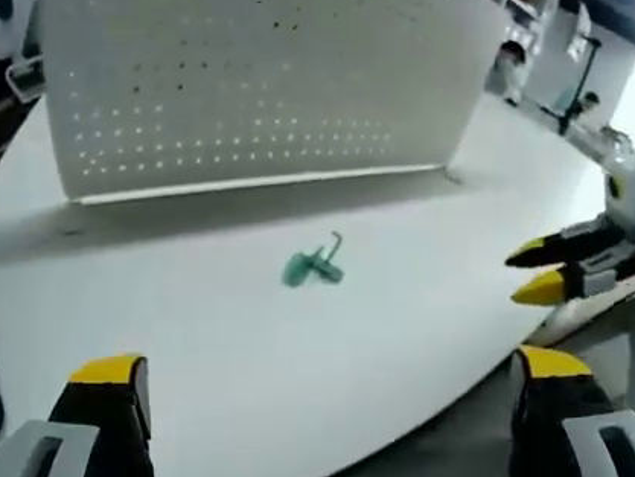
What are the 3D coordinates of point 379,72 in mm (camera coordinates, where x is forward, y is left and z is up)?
(419, -90, 239)

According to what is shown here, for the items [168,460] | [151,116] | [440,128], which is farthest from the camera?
[440,128]

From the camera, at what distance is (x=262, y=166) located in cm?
45.4

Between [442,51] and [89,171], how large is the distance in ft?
1.81

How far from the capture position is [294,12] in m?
0.31

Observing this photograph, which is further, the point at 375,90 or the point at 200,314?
the point at 375,90

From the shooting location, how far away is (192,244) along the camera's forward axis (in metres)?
0.36

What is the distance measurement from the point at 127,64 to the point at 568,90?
8.403 ft

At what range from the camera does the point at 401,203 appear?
521mm

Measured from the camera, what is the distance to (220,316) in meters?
0.31

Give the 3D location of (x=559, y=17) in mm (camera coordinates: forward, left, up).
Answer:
(3110, -3849, 3361)

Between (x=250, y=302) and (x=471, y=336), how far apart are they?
0.26 metres

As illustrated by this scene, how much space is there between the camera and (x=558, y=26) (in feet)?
10.44

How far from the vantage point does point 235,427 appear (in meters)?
0.23

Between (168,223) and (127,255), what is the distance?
0.07 m

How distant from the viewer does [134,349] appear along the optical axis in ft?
0.83

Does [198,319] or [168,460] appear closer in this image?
[168,460]

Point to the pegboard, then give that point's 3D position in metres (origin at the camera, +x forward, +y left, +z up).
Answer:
(230, 61), at (0.321, 0.101, 0.199)
